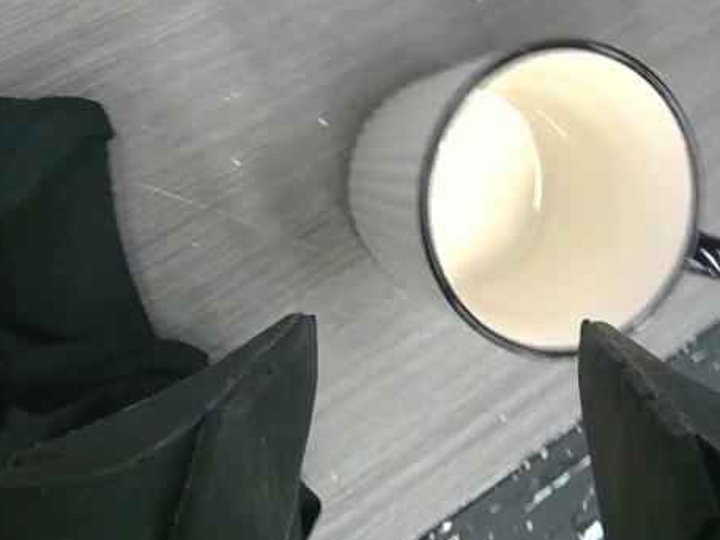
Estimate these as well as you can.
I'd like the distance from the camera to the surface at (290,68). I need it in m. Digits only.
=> 0.251
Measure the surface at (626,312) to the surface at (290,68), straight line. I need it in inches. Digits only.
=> 5.7
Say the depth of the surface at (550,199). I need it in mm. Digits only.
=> 261
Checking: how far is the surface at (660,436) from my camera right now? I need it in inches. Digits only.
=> 3.2
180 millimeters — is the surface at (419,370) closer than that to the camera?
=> No
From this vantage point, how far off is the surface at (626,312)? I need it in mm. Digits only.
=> 197
